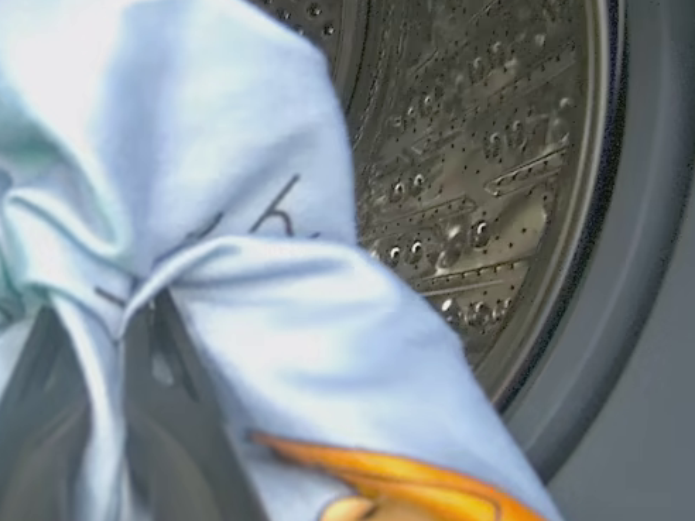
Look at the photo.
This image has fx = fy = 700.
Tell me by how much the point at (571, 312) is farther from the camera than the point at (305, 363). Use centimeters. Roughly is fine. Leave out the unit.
14
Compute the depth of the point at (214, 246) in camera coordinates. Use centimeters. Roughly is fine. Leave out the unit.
9
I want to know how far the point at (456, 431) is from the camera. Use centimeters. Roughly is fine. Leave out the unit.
10
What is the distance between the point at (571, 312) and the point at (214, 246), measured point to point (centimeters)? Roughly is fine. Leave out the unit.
17
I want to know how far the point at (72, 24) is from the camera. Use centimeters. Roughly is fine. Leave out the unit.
8
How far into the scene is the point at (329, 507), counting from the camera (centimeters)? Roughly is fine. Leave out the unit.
9
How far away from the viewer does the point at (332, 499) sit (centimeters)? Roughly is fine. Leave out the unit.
9
